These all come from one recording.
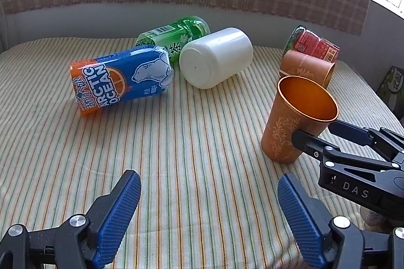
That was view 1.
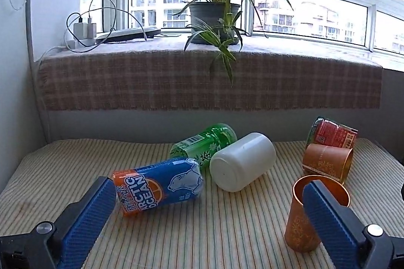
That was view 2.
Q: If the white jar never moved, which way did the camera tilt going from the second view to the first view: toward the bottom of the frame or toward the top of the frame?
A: toward the bottom of the frame
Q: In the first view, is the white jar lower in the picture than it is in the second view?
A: no
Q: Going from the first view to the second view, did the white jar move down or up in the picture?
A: down
